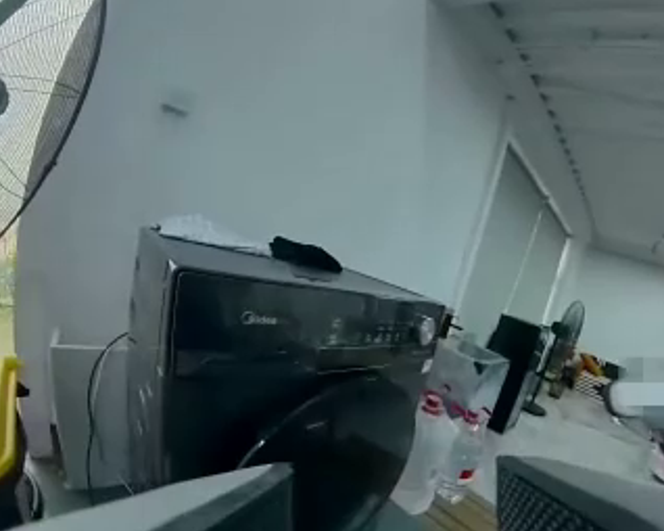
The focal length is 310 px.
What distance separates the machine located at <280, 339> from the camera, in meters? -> 0.441 m
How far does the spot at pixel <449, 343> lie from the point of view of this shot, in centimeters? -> 192.1 cm
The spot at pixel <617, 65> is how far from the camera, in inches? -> 55.2 in
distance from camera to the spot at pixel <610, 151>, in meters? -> 2.268 m
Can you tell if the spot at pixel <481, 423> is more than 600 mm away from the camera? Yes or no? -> yes
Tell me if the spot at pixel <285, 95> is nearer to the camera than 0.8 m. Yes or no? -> no
